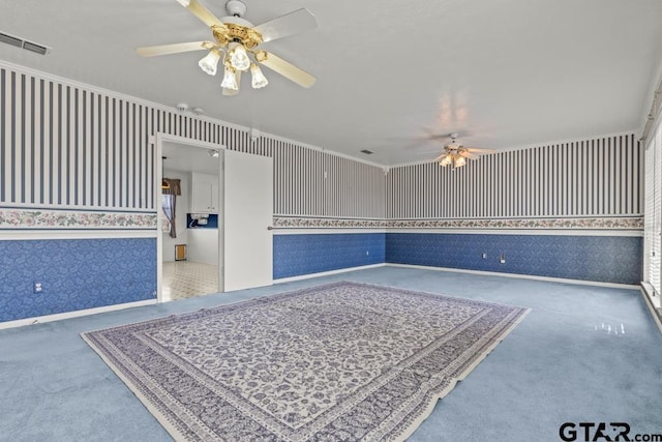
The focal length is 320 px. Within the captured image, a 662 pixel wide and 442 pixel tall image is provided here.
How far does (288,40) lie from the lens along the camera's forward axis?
2.87 meters

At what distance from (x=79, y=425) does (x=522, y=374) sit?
2.79 meters

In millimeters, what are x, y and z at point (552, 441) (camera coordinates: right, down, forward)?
(1106, 1099, 1590)

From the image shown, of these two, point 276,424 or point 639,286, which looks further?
point 639,286

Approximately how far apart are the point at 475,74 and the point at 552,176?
3997 mm

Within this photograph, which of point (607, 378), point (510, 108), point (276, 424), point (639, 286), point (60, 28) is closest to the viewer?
point (276, 424)

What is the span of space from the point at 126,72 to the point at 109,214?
1706 millimetres

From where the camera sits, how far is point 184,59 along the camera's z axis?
3217 millimetres

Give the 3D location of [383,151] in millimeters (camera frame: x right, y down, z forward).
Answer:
(1184, -1571, 7227)

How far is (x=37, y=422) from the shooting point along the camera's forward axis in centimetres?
173

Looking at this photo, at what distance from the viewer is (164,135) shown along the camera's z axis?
14.8ft

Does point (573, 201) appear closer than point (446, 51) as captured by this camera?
No

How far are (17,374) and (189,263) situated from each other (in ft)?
23.8

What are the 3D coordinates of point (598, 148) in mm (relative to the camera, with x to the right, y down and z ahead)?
(4868, -1318, 5805)

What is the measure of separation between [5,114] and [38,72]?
1.88 ft

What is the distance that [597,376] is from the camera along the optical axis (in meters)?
2.26

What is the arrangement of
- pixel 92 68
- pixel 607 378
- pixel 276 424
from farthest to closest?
pixel 92 68 > pixel 607 378 > pixel 276 424

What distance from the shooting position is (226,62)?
8.06 ft

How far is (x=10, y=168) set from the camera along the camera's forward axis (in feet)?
11.0

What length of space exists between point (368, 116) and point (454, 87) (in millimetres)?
1404

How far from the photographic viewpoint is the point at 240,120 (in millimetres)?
5141

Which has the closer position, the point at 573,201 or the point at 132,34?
the point at 132,34

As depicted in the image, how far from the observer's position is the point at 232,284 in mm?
5117
